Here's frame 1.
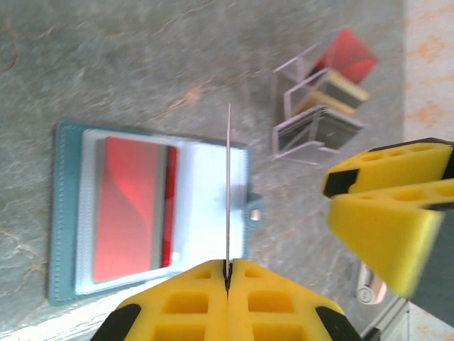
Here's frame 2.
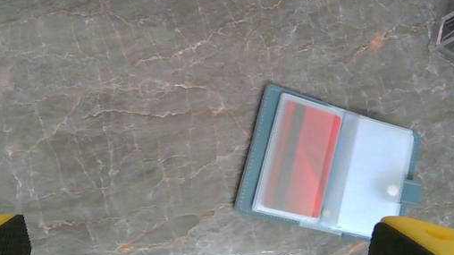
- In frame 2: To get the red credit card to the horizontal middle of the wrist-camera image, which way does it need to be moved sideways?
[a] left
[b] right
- a
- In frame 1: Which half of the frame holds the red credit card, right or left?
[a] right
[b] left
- b
